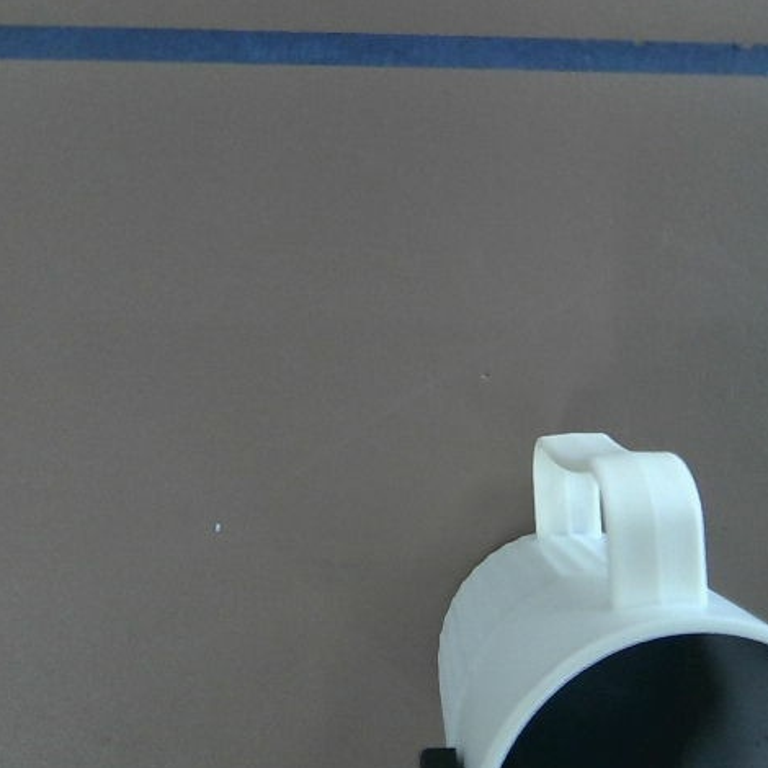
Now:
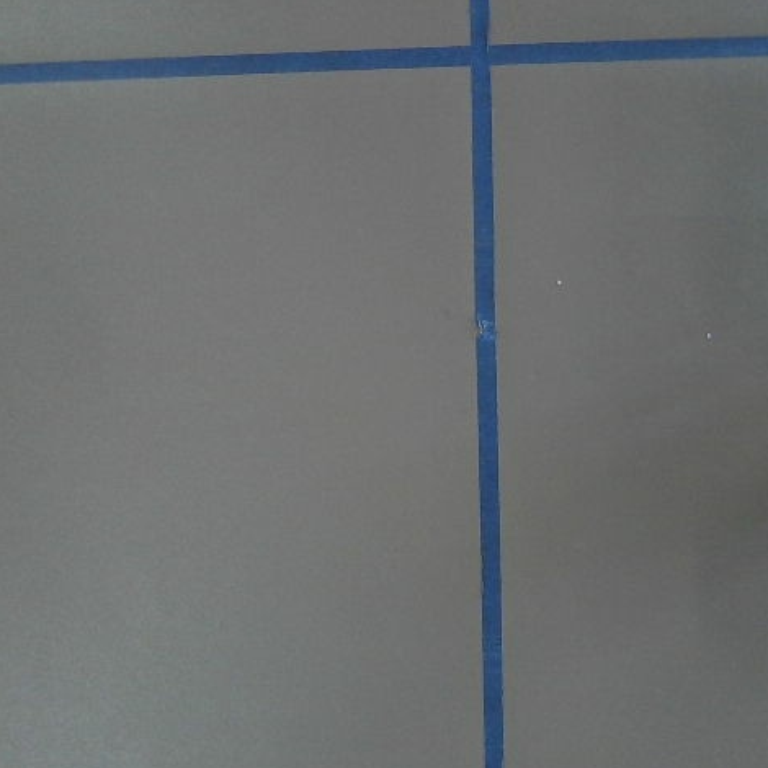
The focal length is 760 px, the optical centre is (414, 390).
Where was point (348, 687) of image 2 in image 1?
out of view
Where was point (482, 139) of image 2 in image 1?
out of view
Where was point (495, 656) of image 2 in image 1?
out of view
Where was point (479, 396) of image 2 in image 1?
out of view
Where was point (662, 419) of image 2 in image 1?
[139, 666]
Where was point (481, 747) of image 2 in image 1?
out of view
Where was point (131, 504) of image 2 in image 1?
out of view
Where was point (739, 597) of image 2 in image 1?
out of view
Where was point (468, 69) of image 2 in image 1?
out of view
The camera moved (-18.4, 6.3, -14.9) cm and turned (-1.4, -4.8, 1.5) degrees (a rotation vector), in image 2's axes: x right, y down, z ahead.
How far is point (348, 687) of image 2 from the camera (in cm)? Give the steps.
Match in image 1: out of view, so can't triangulate
Depth by eye ~ 38.9 cm
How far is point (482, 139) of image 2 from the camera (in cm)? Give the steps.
Match in image 1: out of view, so can't triangulate
Depth by eye ~ 37.7 cm
